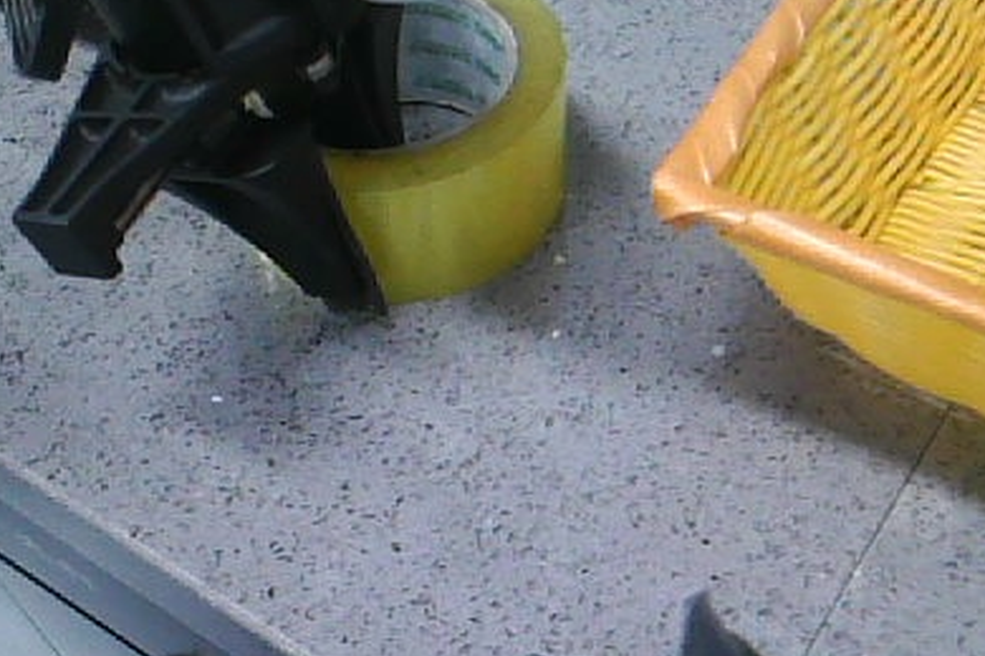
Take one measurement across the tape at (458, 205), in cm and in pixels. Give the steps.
Real span ≈ 7.4 cm
Opposite edges: (339, 191), (563, 86)
Span in pixels = √((563 - 339)² + (191 - 86)²) = 247 px
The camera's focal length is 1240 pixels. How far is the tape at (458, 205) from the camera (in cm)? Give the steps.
Distance from the camera = focal length · real span / span in pixels = 1240 · 7.4 / 247 = 37.1 cm
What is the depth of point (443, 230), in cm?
35.8
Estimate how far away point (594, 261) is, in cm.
38.8
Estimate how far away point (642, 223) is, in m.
0.395
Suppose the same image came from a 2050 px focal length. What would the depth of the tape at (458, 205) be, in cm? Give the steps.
Distance from the camera = focal length · real span / span in pixels = 2050 · 7.4 / 247 = 61.4 cm
